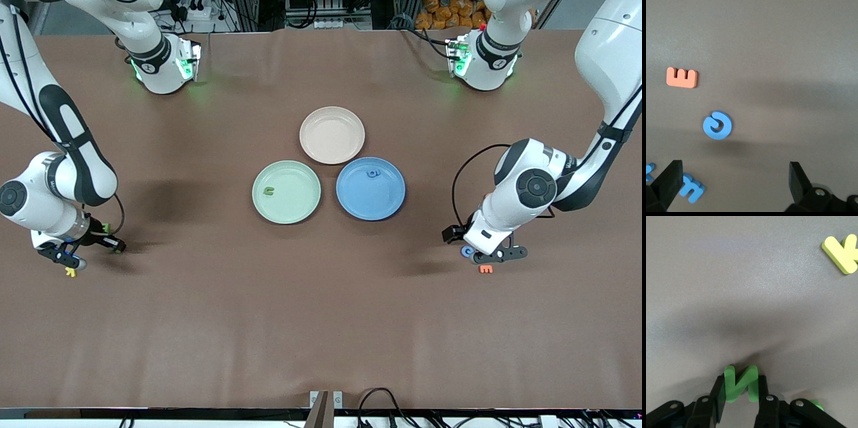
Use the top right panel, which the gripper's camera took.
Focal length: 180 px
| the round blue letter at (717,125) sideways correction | left 2.4 centimeters |
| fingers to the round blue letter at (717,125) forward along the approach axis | 4.7 centimeters |
